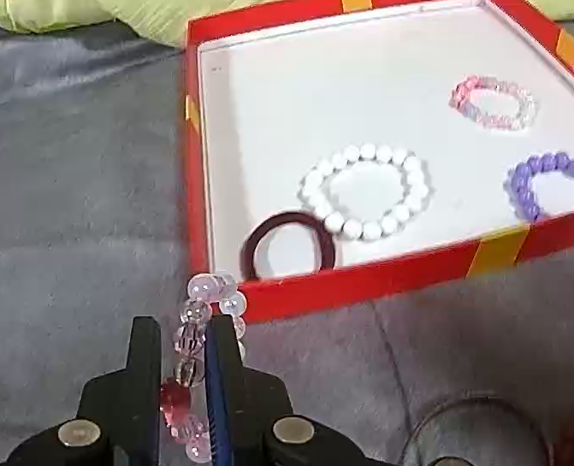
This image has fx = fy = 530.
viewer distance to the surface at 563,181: 26.1 centimetres.
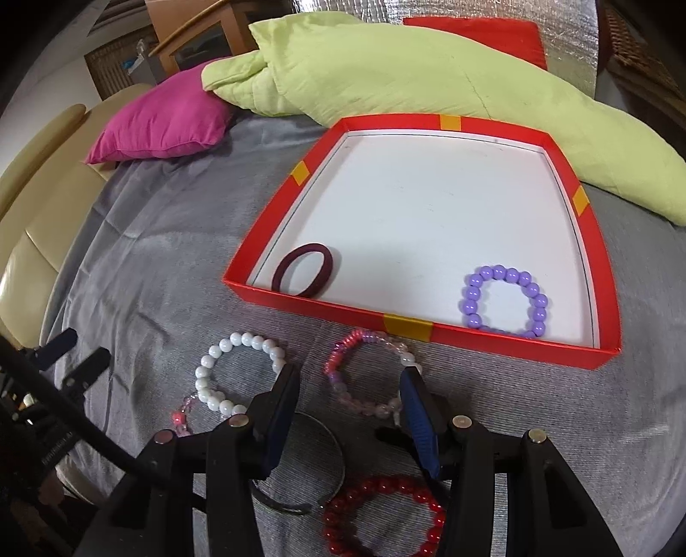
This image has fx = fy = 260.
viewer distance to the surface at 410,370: 11.4 centimetres.
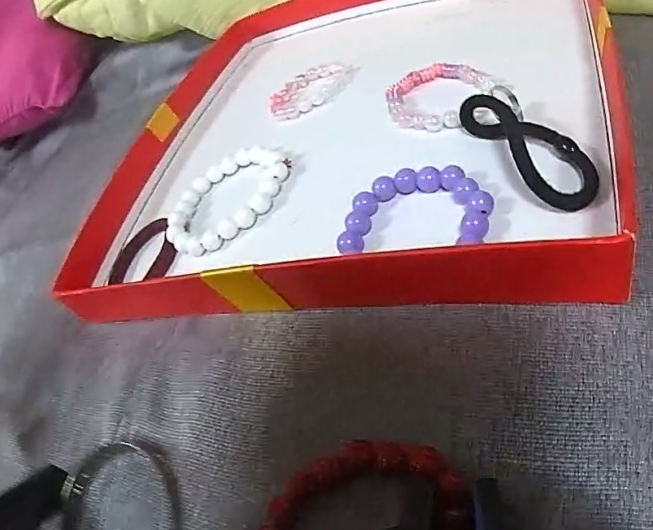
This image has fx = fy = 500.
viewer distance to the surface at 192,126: 33.3 centimetres.
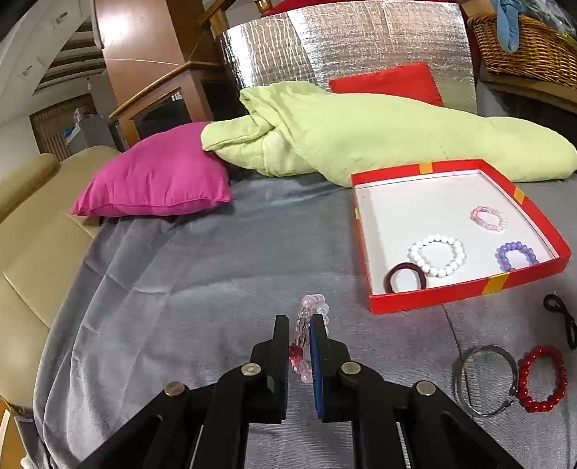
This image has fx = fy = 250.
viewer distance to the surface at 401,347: 17.8 centimetres.
